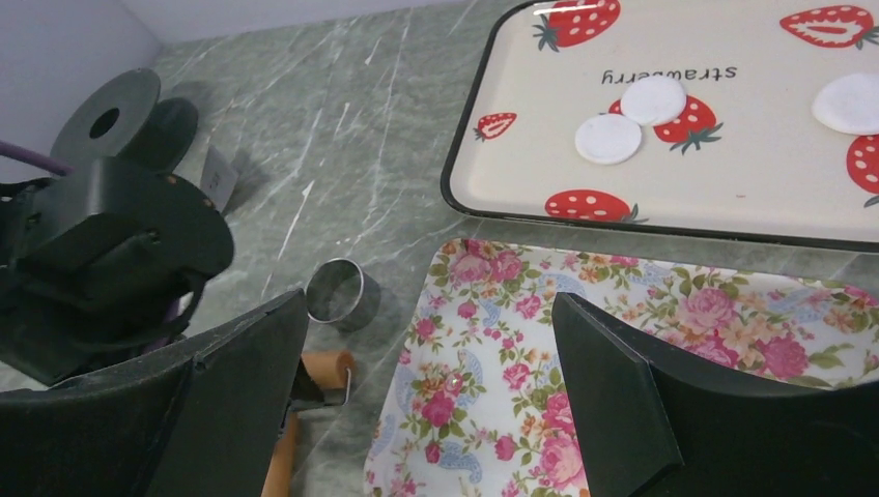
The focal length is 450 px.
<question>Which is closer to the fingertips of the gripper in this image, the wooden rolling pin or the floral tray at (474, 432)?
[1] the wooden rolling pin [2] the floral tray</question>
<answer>2</answer>
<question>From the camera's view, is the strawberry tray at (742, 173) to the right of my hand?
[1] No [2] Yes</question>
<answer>2</answer>
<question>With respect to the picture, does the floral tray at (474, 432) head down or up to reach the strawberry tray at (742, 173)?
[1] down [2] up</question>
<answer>2</answer>
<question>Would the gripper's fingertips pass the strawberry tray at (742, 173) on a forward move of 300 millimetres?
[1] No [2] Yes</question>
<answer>2</answer>
